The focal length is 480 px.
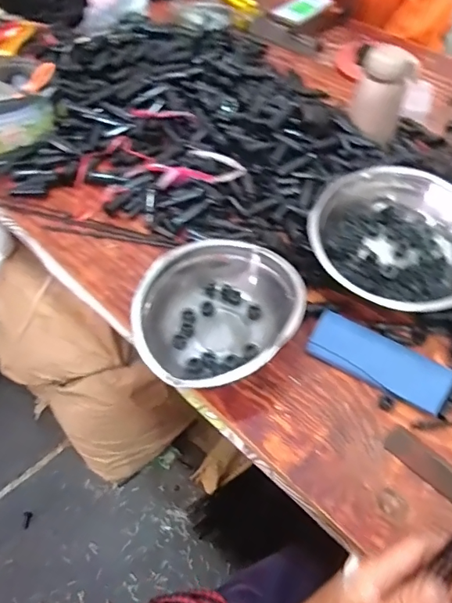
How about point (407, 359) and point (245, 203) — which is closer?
point (407, 359)

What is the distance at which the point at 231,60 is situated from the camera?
963 millimetres

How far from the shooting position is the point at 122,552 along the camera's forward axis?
43.76 inches

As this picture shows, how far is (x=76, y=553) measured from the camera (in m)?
1.10

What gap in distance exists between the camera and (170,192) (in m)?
0.74

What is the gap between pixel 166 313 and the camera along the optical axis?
1.963 feet

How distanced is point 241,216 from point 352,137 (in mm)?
259

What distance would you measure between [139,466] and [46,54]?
0.96m

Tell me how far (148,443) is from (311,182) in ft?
2.53

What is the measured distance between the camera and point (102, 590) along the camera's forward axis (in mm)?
1065

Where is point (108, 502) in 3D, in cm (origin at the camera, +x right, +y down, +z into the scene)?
(-29.9, 51.1, 118.0)

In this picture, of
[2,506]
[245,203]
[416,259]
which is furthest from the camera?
[2,506]

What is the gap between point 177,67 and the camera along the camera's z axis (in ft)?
3.04

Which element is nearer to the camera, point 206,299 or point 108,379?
point 206,299

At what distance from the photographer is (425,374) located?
21.28 inches

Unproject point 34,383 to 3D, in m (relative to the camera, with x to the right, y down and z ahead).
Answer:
(-0.442, 0.189, 1.086)

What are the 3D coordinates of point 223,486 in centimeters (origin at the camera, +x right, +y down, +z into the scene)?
(-0.7, 46.6, 117.8)

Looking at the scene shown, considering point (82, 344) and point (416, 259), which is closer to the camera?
point (416, 259)

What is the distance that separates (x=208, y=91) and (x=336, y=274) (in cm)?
46.5

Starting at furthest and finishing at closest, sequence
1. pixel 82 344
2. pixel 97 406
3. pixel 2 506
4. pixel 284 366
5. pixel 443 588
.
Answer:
pixel 2 506, pixel 97 406, pixel 82 344, pixel 284 366, pixel 443 588

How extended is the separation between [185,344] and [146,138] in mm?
406

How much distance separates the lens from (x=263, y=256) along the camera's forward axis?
2.052 ft
